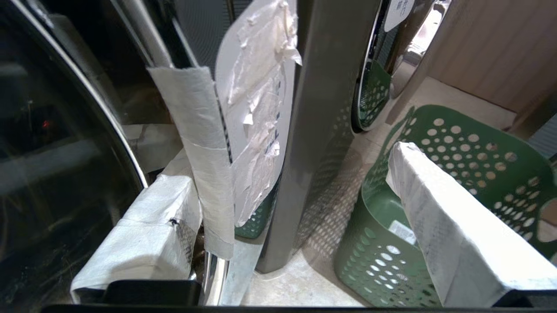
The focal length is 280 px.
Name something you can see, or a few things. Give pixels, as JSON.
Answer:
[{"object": "laundry basket", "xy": [378, 243]}]

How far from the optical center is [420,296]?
0.39 metres
